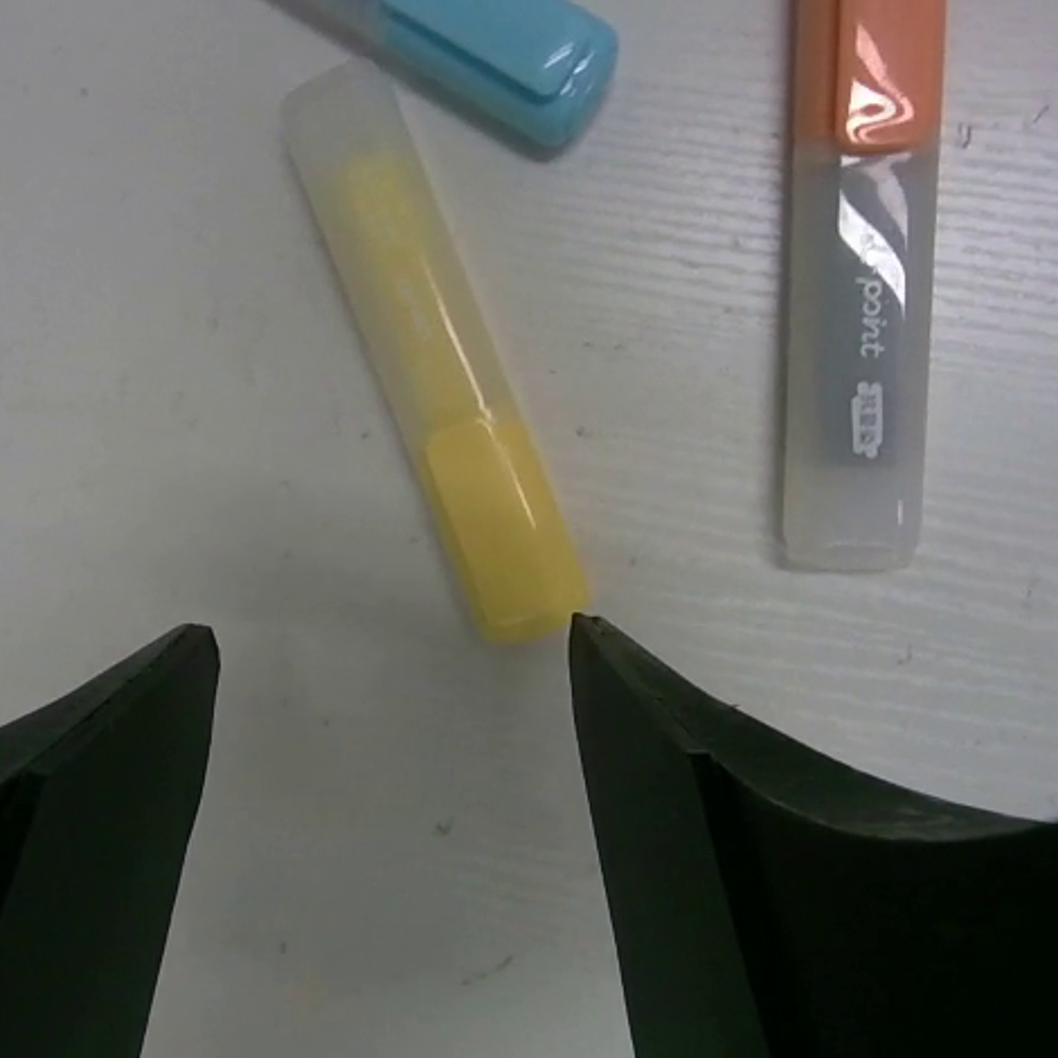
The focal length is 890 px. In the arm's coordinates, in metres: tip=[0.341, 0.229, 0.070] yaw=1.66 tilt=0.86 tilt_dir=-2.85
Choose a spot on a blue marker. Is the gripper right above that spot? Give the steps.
Blue marker: pixel (521, 55)
Going straight down, the gripper lands at: (443, 607)
Offset right in the image ≈ 0.021 m
Offset up in the image ≈ 0.103 m
Image right, in the arm's axes = (cos(yaw), sin(yaw)) = (cos(1.66), sin(1.66)) = (-0.089, 0.996)
Image up, in the arm's axes = (-sin(yaw), cos(yaw)) = (-0.996, -0.089)
Move = offset right × image right + offset up × image up = 0.021 × (-0.089, 0.996) + 0.103 × (-0.996, -0.089) = (-0.104, 0.012) m
Target = tip + move = (0.341, 0.229) + (-0.104, 0.012) = (0.237, 0.241) m
Distance to move = √((-0.104)² + 0.012²) = 0.105 m
Lined up (within 0.02 m)? 0.105 ≥ 0.02, so no
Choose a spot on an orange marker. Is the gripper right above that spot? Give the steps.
Orange marker: pixel (865, 32)
Going straight down, the gripper lands at: (443, 607)
Offset right in the image ≈ 0.078 m
Offset up in the image ≈ 0.100 m
Image right, in the arm's axes = (cos(yaw), sin(yaw)) = (cos(1.66), sin(1.66)) = (-0.089, 0.996)
Image up, in the arm's axes = (-sin(yaw), cos(yaw)) = (-0.996, -0.089)
Move = offset right × image right + offset up × image up = 0.078 × (-0.089, 0.996) + 0.100 × (-0.996, -0.089) = (-0.107, 0.069) m
Target = tip + move = (0.341, 0.229) + (-0.107, 0.069) = (0.234, 0.298) m
Distance to move = √((-0.107)² + 0.069²) = 0.127 m
Lined up (within 0.02 m)? 0.127 ≥ 0.02, so no
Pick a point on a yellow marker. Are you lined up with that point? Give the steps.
Yellow marker: pixel (352, 147)
Going straight down, the gripper lands at: (443, 607)
Offset right in the image ≈ -0.013 m
Offset up in the image ≈ 0.093 m
Image right, in the arm's axes = (cos(yaw), sin(yaw)) = (cos(1.66), sin(1.66)) = (-0.089, 0.996)
Image up, in the arm's axes = (-sin(yaw), cos(yaw)) = (-0.996, -0.089)
Move = offset right × image right + offset up × image up = -0.013 × (-0.089, 0.996) + 0.093 × (-0.996, -0.089) = (-0.091, -0.021) m
Target = tip + move = (0.341, 0.229) + (-0.091, -0.021) = (0.250, 0.208) m
Distance to move = √((-0.091)² + (-0.021)²) = 0.093 m
Lined up (within 0.02 m)? 0.093 ≥ 0.02, so no
